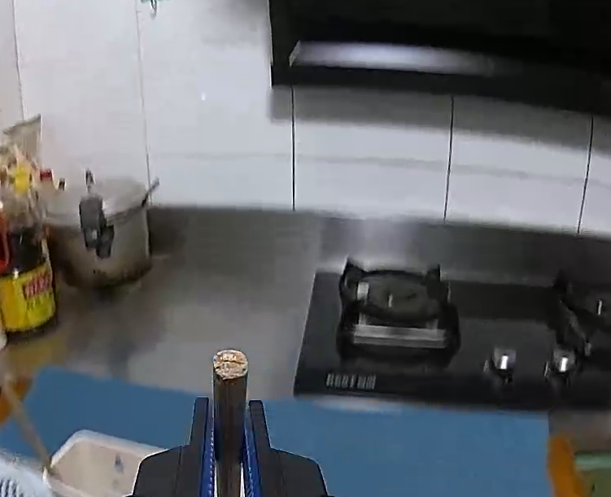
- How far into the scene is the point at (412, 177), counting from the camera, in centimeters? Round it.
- 104 centimeters
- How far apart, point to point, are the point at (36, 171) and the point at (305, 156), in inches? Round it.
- 24 inches
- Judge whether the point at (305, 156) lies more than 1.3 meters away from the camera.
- no
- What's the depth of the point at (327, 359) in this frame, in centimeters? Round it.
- 76 centimeters
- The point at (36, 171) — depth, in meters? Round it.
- 1.04 meters
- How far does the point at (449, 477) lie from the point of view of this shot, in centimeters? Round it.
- 49 centimeters
